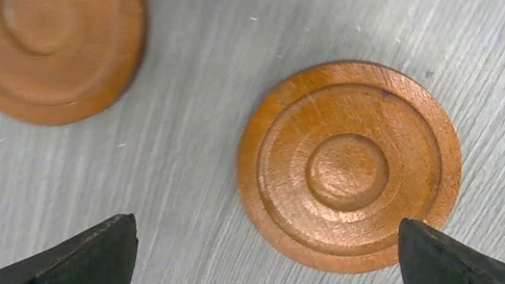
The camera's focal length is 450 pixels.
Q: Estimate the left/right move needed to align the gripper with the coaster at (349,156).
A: Right 40 millimeters
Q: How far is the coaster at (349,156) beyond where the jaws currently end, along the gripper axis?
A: About 66 millimeters
